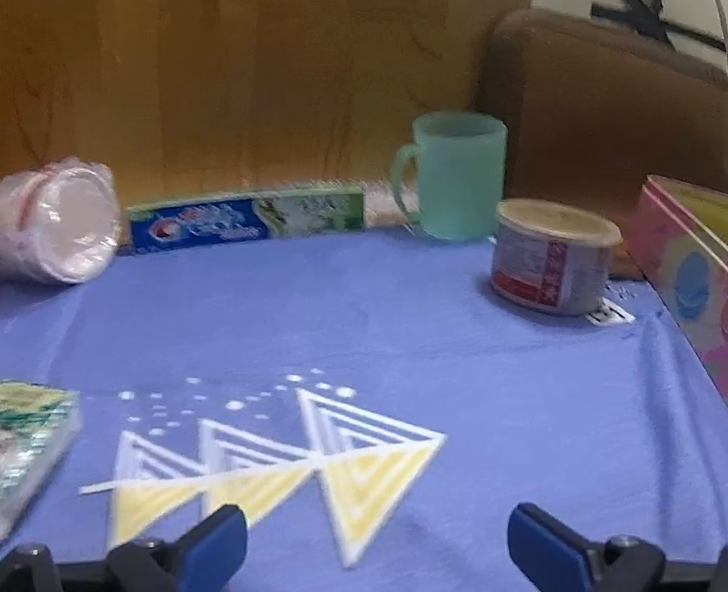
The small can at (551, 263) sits thirteen inches from the camera.
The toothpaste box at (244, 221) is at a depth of seventeen inches.
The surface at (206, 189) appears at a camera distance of twenty inches.
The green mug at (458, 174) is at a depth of seventeen inches.
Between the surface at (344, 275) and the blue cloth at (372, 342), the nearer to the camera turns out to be the blue cloth at (372, 342).
